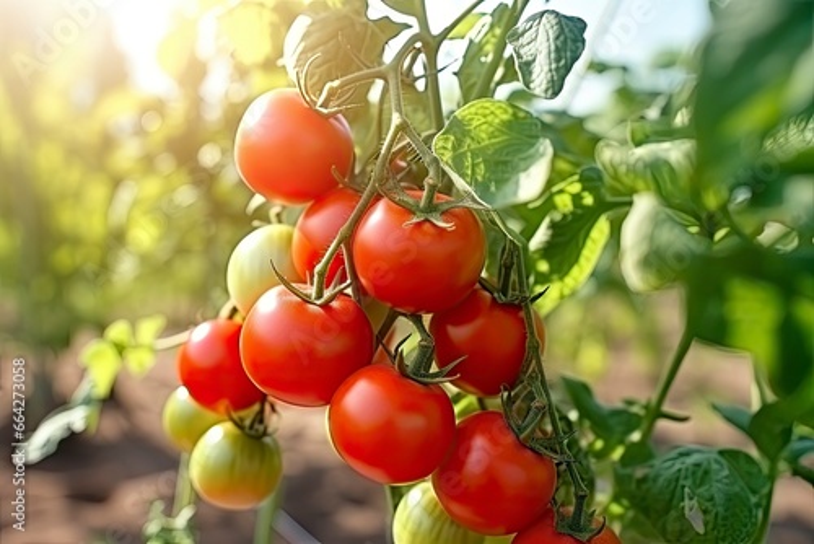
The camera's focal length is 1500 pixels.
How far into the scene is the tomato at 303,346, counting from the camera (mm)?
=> roughly 625 mm
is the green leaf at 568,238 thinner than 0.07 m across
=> yes
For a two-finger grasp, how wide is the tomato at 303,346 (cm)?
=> roughly 5.5 cm
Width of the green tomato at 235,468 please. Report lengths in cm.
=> roughly 4.8 cm
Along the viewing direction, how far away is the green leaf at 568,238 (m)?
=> roughly 0.736 m
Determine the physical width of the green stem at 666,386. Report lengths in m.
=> roughly 0.006 m
